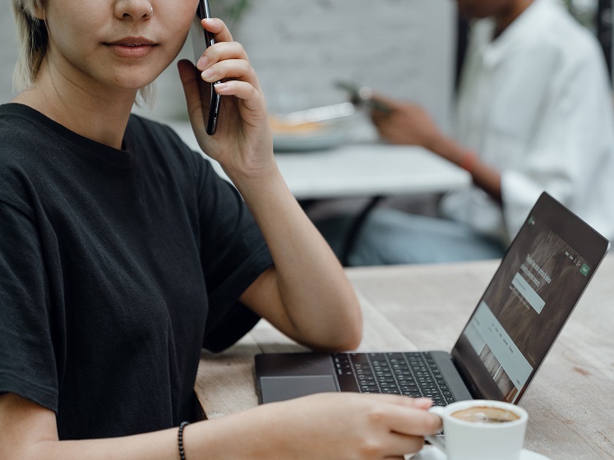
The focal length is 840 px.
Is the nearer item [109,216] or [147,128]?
[109,216]

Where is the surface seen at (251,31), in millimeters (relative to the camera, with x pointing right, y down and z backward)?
(-195, -693, -2926)

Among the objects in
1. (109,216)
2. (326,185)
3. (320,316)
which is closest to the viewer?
(109,216)

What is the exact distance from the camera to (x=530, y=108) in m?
2.16

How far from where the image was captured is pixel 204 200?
1.09 meters

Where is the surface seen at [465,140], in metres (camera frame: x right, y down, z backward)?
(0.47, -0.27, -2.51)

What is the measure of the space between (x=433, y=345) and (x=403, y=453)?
0.40 meters

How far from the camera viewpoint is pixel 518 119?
2182mm

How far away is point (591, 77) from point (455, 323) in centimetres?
116

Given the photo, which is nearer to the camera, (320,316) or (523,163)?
(320,316)

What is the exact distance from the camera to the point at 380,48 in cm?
304

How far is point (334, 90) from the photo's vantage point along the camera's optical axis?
9.96 ft

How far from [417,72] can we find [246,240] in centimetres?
214

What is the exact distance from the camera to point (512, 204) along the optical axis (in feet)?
6.65

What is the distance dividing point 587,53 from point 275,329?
4.29 feet

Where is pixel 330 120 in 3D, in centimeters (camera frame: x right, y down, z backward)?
(7, -33, -253)

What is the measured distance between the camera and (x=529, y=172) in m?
2.08

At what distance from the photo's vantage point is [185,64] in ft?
3.37

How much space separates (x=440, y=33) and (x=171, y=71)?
1.01 m

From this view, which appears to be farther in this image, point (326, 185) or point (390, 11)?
point (390, 11)

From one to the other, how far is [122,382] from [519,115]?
1589mm

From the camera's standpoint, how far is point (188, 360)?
0.97m

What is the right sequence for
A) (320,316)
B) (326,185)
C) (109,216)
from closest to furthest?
(109,216) → (320,316) → (326,185)
